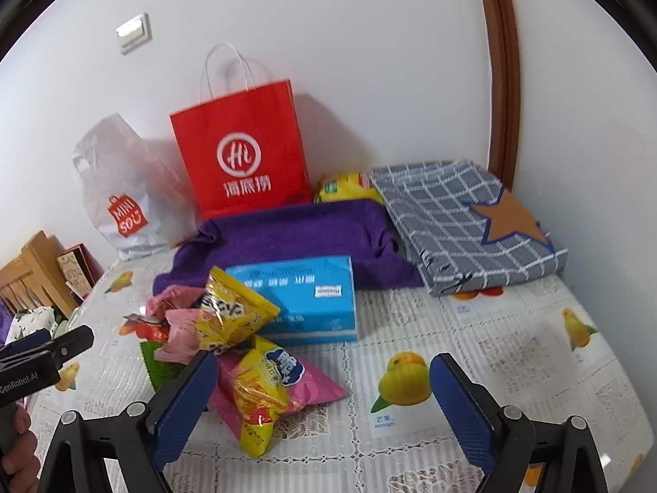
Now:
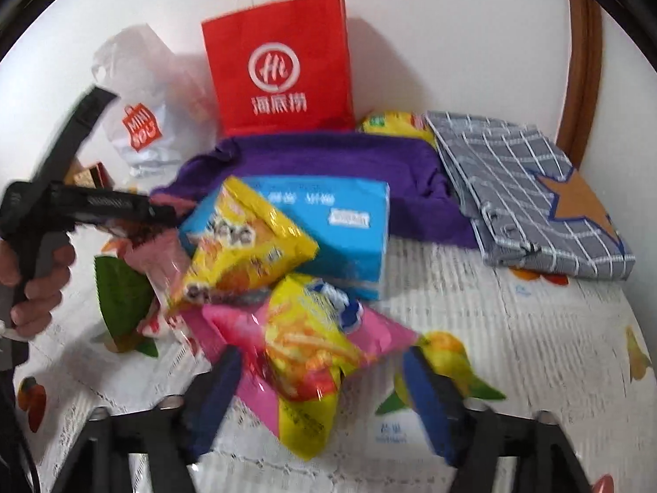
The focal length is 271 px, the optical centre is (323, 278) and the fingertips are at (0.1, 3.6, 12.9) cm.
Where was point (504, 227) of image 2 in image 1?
[440, 268]
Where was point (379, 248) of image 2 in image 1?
[351, 308]
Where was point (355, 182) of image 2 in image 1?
[326, 260]
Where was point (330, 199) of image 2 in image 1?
[312, 279]
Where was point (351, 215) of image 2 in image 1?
[329, 289]
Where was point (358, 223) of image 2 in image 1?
[334, 293]
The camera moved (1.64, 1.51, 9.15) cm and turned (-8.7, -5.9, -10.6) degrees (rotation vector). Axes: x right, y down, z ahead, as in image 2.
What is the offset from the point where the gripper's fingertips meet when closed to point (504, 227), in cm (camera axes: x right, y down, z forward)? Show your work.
Match in image 1: (440, 268)
Lens distortion: too large to triangulate
Depth by eye ≈ 19.7 cm
Right of the camera ≈ 16.0 cm
Down from the camera ≈ -4.5 cm
Offset = (right, down, depth) - fingertips = (16.0, -4.5, 19.7) - (0.1, 3.6, 12.9) = (15.9, -8.1, 6.8) cm
Between the fingers? no
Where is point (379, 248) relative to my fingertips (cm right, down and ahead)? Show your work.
Match in image 1: (351, 308)
Lens distortion: small
Corrected for the turn = (351, 308) rotated by (8.7, 5.9, 10.6) degrees = (377, 274)
Parallax in y = 274 - 248 = 26 px
Pixels from centre = 274 - 278 = -4 px
Depth = (focal length * move down - pixels from centre * move ahead) / parallax = (271 * 1.51 - (-4) * 9.15) / 26 = (409.21 - (-36.6)) / 26 = 445.81 / 26 = 17.1 cm
Right of the camera = (x - centre x) * depth / focal length = (379 - 323) * 17.1 / 271 = 3.5 cm
Down from the camera = (y - centre y) * depth / focal length = (248 - 278) * 17.1 / 271 = -1.9 cm
Offset = (right, down, depth) - fingertips = (3.5, -1.9, 17.1) - (0.1, 3.6, 12.9) = (3.4, -5.5, 4.2) cm
Between the fingers? no
